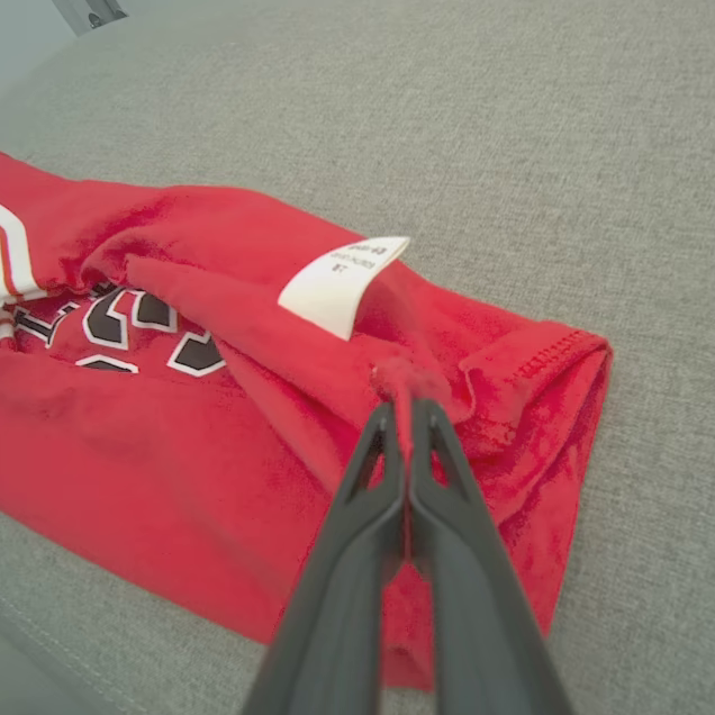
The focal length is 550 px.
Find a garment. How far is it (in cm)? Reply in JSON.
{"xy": [109, 385], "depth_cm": 23.0}
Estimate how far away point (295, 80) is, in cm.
33.6
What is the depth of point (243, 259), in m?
0.21
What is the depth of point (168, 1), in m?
0.97
